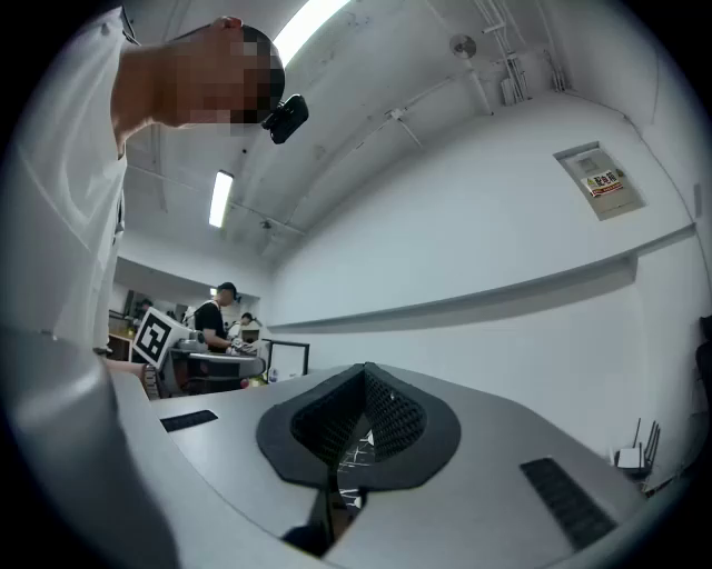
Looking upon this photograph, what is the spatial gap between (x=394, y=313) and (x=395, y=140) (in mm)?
1778

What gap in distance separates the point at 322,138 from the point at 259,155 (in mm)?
844

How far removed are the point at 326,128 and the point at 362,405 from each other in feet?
7.501

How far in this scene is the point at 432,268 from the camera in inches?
41.83

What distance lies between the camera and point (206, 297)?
2942 millimetres

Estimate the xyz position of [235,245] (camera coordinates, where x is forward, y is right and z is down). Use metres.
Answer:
(3.255, -2.890, -0.871)

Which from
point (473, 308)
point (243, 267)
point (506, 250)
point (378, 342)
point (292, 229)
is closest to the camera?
point (506, 250)

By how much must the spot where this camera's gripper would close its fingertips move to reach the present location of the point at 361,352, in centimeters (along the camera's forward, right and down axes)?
(140.3, -0.4, 60.2)

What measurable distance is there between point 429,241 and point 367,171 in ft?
4.434

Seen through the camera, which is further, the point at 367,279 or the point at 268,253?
the point at 268,253

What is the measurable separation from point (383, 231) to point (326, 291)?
918 mm

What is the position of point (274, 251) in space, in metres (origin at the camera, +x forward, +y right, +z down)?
(3.476, -1.965, -0.705)

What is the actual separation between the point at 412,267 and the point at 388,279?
0.702ft

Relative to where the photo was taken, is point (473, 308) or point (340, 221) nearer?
point (473, 308)

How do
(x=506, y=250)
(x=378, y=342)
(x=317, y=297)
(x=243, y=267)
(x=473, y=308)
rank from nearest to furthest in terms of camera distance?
1. (x=506, y=250)
2. (x=473, y=308)
3. (x=378, y=342)
4. (x=317, y=297)
5. (x=243, y=267)

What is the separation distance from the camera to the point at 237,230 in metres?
2.940

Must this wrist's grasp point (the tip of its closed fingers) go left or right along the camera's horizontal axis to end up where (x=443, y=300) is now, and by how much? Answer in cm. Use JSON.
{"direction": "right", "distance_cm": 50.7}

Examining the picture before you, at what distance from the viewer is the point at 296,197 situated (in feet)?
7.732

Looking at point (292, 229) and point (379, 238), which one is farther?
point (292, 229)

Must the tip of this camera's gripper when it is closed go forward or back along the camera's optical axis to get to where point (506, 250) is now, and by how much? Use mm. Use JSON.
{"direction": "forward", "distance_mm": 644}

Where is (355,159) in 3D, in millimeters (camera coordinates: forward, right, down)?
(1683, -78, -1429)

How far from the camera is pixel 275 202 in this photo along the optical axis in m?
2.414

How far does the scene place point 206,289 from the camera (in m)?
2.869

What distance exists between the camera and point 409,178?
1.420 metres

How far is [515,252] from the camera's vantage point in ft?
2.340

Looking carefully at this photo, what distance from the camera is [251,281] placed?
3445 millimetres

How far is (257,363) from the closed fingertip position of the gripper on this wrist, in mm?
163
